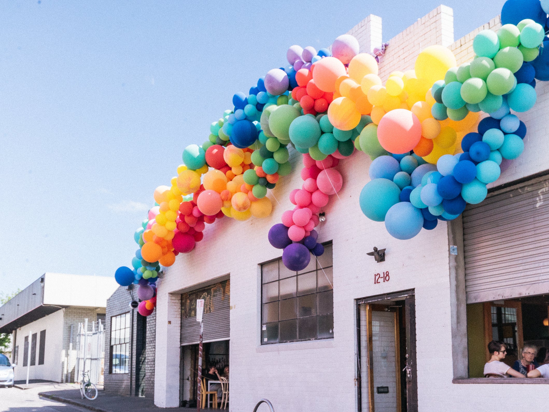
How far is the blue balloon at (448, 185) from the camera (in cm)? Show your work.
Endpoints: (436, 186), (462, 186)
Real size: about 29.6 cm
Size in pixels = 462 - 436 = 26 px
Focal length: about 590 px
Distance from the camera = focal length * real size / size in pixels = 590 * 29.6 / 26 = 671.7 cm
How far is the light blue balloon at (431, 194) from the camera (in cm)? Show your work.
Endpoints: (426, 184), (436, 205)
Real size: about 28.1 cm
Size in pixels = sqrt((436 - 426)^2 + (205 - 184)^2) = 23 px
Distance from the camera = focal length * real size / size in pixels = 590 * 28.1 / 23 = 720.8 cm
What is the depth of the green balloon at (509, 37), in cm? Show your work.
Endpoints: (508, 23), (508, 46)
Real size: about 25.7 cm
Size in pixels = 46 - 23 = 23 px
Distance from the camera = focal length * real size / size in pixels = 590 * 25.7 / 23 = 659.3 cm
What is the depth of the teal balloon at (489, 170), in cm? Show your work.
Endpoints: (476, 171), (500, 171)
Real size: about 27.8 cm
Size in pixels = 500 - 476 = 24 px
Distance from the camera = focal length * real size / size in pixels = 590 * 27.8 / 24 = 683.4 cm
